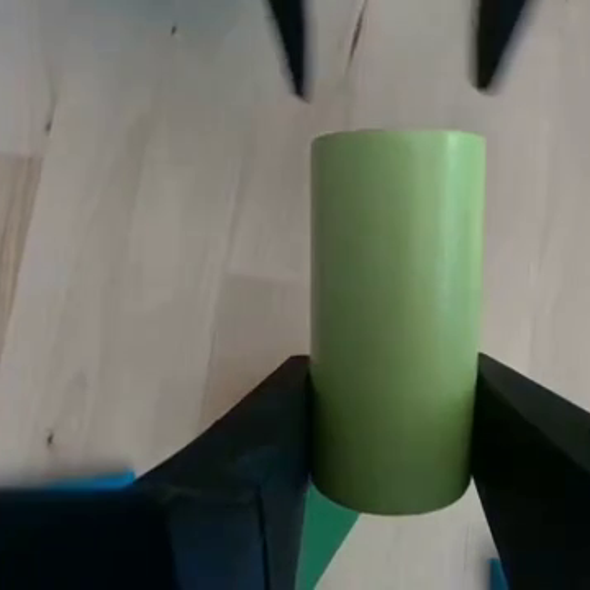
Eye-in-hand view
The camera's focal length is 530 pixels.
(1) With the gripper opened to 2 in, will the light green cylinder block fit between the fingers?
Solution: yes
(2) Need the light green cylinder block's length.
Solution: 2.4 in
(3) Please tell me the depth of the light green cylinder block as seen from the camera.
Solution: 3.2 in
